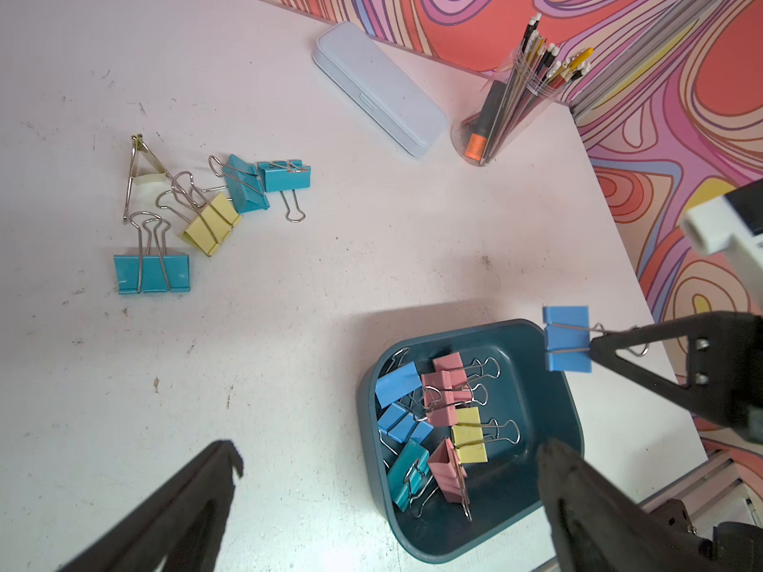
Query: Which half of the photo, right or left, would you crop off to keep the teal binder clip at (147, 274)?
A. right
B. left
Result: A. right
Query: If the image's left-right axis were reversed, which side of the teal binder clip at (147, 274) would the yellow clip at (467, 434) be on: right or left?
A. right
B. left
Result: B. left
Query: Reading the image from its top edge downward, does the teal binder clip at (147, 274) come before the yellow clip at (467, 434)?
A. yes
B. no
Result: A. yes
